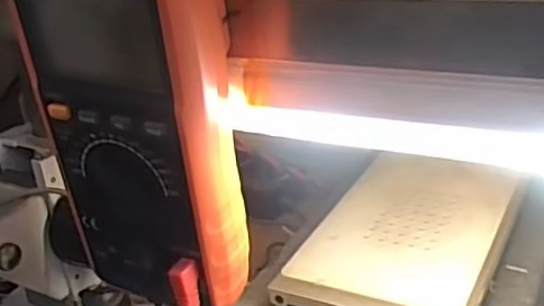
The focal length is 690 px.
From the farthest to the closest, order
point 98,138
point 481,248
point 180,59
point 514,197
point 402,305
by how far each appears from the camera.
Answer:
point 514,197
point 481,248
point 402,305
point 98,138
point 180,59

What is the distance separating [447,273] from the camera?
38.9 cm

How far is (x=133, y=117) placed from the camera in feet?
0.921

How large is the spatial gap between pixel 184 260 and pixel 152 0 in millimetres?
120

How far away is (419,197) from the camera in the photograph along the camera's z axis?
464 millimetres

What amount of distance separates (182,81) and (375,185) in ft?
0.824

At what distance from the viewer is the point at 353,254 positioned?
414 mm

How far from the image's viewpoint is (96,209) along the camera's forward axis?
326 mm

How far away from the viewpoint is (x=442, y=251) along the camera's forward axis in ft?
1.343

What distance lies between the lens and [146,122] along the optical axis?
27.8 cm

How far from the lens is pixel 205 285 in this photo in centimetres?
32.0

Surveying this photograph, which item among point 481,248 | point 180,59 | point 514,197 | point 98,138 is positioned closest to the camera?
point 180,59

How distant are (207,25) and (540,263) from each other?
268mm

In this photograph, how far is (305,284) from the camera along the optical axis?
389 millimetres

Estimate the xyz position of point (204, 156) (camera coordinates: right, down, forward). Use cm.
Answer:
(-2.8, 0.2, 28.8)

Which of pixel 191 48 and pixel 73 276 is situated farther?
pixel 73 276

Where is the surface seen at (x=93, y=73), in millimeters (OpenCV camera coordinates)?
(-72, -32, 281)

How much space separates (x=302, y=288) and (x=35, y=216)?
6.27 inches

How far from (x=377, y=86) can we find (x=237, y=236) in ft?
0.313

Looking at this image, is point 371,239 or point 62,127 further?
point 371,239

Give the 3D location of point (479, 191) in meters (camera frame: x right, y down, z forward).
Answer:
(0.138, 0.026, 0.459)

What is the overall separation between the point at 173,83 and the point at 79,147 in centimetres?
7.2

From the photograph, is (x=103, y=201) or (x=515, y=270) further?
(x=515, y=270)
